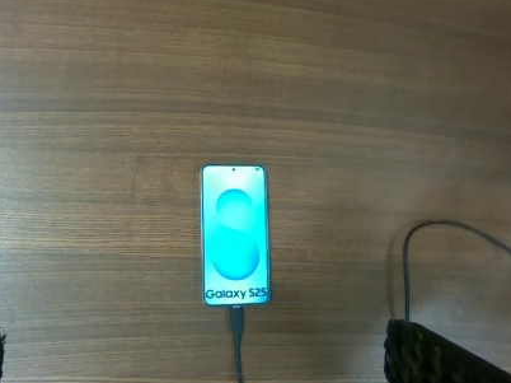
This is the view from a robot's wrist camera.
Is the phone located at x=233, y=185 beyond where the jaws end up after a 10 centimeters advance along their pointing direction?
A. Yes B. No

A

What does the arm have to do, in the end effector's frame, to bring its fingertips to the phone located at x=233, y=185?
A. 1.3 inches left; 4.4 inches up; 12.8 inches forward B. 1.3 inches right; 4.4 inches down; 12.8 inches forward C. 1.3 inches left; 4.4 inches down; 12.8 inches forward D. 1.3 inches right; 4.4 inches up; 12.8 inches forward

B

